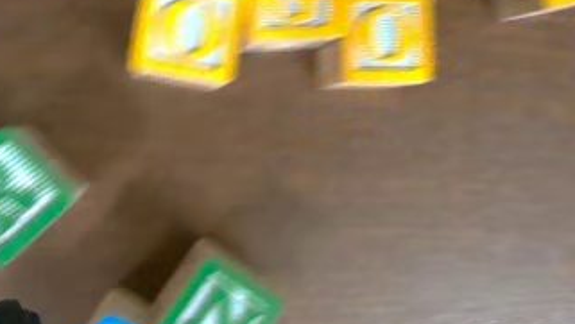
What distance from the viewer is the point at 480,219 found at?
23.8 centimetres

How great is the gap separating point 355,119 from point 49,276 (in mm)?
124

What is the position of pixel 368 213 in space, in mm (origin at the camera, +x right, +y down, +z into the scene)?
(31, 20, 227)

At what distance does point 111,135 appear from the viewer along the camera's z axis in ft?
0.672

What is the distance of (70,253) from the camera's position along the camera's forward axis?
0.672 feet

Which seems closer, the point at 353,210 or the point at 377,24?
the point at 377,24

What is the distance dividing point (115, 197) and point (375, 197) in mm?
97

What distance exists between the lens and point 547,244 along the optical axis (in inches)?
9.65

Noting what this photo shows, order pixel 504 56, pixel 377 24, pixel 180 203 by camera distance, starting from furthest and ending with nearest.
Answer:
pixel 504 56
pixel 180 203
pixel 377 24

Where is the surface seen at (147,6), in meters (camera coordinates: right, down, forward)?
(-0.043, -0.048, 0.175)

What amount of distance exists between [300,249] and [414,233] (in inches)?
1.84

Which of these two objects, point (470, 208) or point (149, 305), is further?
point (470, 208)

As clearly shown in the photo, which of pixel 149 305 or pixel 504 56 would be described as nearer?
pixel 149 305

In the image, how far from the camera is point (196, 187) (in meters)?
0.212

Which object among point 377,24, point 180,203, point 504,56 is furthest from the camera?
point 504,56

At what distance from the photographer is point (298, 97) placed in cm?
21.8

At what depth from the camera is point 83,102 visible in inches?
7.95

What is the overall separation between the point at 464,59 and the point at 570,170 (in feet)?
0.221

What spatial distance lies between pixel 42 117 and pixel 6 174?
0.115 ft

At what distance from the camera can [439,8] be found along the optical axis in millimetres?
227

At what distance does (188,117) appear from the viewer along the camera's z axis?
210mm

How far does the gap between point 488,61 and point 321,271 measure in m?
0.107

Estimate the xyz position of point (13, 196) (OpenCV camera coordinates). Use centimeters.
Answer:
(-8.0, 1.0, 17.1)
